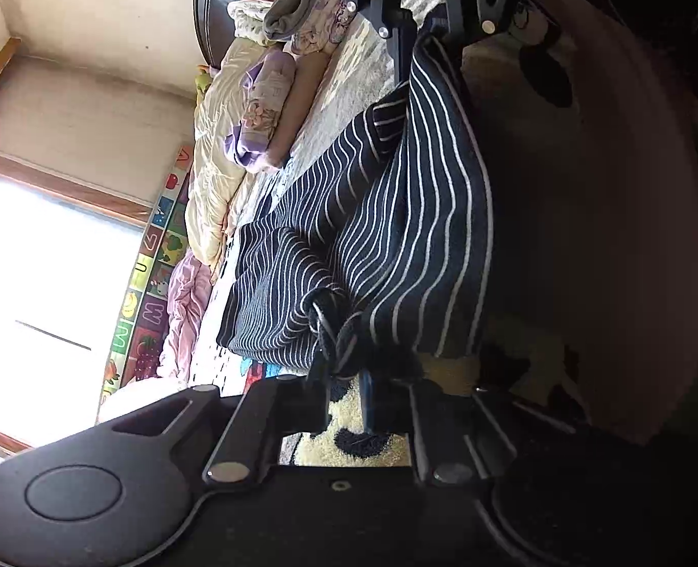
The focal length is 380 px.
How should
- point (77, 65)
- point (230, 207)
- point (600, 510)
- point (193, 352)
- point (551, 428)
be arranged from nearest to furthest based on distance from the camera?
point (600, 510)
point (551, 428)
point (230, 207)
point (193, 352)
point (77, 65)

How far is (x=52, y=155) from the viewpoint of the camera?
61.86 inches

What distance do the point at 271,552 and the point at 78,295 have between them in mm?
2182

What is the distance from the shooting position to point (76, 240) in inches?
67.01

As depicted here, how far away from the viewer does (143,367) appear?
60.56 inches

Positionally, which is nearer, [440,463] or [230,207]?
[440,463]

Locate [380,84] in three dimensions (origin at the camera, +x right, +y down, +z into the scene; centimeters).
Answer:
(2.8, -16.9, 29.3)

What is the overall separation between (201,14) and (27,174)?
4.338ft

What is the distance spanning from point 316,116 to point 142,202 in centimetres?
168.9

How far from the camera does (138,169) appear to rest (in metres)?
1.800

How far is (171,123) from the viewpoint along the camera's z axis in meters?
1.898

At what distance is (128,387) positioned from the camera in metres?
1.254

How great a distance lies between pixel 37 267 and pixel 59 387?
670 millimetres

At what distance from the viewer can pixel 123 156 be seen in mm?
1767

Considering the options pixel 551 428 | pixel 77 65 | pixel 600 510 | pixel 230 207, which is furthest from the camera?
pixel 77 65

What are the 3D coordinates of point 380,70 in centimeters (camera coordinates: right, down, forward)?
(2.9, -19.2, 30.5)

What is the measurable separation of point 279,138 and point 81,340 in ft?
5.749

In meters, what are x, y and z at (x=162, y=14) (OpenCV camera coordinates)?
(-0.871, -1.255, 1.283)

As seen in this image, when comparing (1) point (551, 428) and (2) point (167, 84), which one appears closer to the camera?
(1) point (551, 428)

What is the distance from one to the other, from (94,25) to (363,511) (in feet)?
7.606

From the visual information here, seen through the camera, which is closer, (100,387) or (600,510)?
(600,510)

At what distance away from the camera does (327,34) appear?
0.585 meters

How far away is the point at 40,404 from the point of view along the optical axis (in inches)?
58.15
